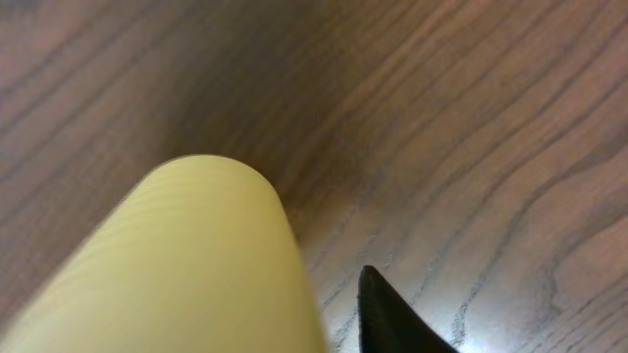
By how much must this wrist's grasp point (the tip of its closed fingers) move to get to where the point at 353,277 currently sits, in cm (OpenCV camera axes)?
(1.9, 0.9, 4.2)

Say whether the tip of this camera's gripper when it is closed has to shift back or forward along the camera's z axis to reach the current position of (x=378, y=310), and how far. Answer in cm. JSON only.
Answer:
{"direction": "back", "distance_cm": 2.5}

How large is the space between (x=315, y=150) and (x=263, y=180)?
0.085ft

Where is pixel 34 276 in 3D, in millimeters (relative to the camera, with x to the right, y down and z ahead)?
(-138, 51, 158)

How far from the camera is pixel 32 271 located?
0.158m

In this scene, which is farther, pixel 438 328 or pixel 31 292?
pixel 31 292

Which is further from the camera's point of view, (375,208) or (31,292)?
(31,292)

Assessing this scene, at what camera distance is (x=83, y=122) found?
0.149 m

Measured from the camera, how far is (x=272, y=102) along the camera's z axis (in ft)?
0.448

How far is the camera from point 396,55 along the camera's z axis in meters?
0.128

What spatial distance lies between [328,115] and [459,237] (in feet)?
0.243

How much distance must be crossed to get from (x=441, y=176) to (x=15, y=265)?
0.209 metres

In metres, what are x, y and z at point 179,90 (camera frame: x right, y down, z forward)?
(-0.059, -0.038, 0.141)

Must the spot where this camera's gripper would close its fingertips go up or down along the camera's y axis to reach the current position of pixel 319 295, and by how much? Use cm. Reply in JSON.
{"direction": "down", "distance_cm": 1.8}

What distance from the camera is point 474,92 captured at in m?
0.125

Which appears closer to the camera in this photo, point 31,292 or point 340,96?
point 340,96

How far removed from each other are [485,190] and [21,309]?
0.228 meters

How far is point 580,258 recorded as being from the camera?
0.124 m

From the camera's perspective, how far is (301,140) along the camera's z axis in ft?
0.446

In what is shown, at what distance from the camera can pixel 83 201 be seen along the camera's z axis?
0.151 meters

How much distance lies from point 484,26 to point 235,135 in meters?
0.110

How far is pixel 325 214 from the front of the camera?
0.448 feet

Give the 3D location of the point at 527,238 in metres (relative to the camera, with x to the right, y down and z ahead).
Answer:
(0.087, 0.026, 0.127)

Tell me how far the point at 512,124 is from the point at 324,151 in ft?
0.247

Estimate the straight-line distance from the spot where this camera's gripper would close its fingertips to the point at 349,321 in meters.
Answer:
0.055
